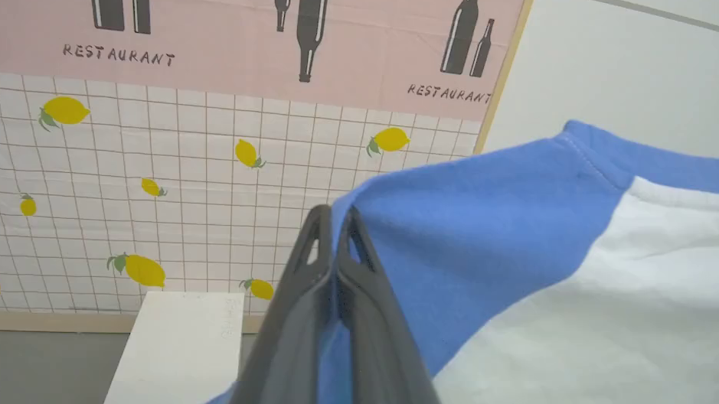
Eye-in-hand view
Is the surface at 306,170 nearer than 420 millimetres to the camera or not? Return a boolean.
False

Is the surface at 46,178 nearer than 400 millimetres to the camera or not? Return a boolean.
False

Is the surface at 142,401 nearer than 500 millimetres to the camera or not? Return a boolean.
False

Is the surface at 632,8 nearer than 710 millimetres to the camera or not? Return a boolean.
False

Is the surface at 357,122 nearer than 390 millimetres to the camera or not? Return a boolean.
False

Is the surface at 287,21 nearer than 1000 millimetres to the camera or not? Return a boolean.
True

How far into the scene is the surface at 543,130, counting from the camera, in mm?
1079 millimetres

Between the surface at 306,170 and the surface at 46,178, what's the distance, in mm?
497 millimetres

